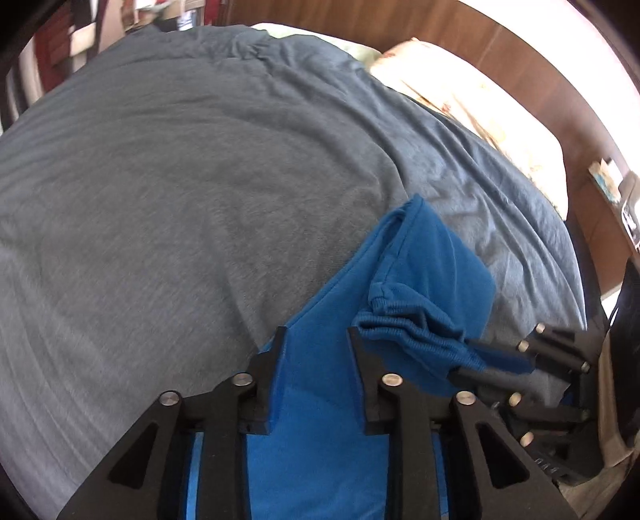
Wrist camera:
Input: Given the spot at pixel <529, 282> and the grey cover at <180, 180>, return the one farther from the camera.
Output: The spot at pixel <529, 282>.
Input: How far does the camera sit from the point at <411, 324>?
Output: 5.3 inches.
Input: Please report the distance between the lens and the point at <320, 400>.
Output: 4.9 inches.
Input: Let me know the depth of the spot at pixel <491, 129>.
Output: 15.4 inches.
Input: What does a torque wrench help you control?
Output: How tightly a bolt is turned
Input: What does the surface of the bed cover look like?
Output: Heathered grey with soft wrinkles
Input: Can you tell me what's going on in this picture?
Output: Black gripper jaws are positioned over a partly folded blue garment lying on a bed with a grey cover, with pillows and a wooden headboard behind it.
